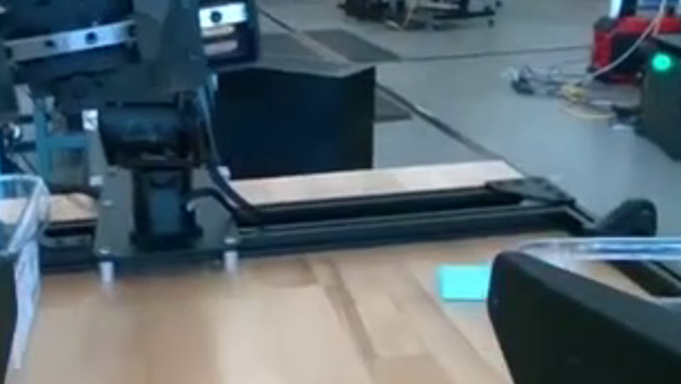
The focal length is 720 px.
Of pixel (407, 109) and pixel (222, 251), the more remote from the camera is pixel (407, 109).
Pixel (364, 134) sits two hundred sixty-four centimetres from the camera.
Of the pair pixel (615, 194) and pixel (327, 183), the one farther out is pixel (615, 194).
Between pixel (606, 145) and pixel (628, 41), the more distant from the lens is pixel (628, 41).
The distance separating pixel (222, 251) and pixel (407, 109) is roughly three hundred twenty-four centimetres.
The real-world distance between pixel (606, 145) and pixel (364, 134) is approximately one hundred thirty-seven centimetres.
